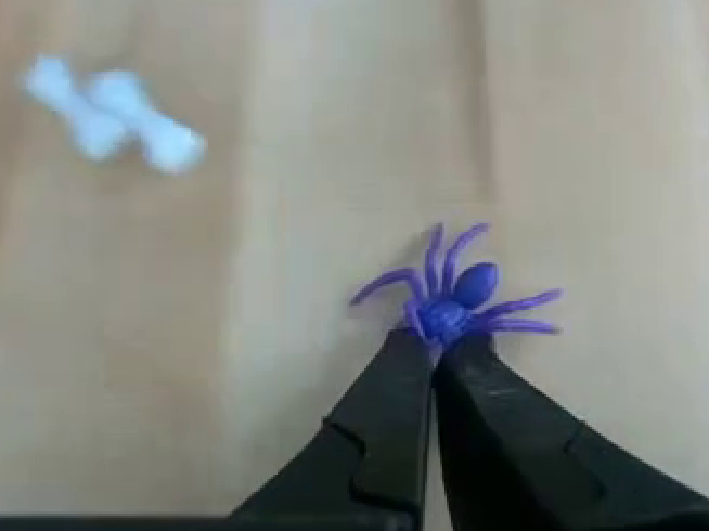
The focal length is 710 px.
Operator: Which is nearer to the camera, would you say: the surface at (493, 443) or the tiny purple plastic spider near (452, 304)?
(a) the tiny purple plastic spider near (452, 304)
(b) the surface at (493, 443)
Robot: (b) the surface at (493, 443)
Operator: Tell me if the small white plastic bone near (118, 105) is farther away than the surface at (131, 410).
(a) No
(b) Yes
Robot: (b) Yes
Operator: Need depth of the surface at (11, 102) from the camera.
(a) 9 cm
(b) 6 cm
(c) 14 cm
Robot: (c) 14 cm
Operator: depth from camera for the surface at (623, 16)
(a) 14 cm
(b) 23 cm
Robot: (a) 14 cm
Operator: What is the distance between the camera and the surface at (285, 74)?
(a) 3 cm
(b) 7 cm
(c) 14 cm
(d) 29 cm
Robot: (c) 14 cm
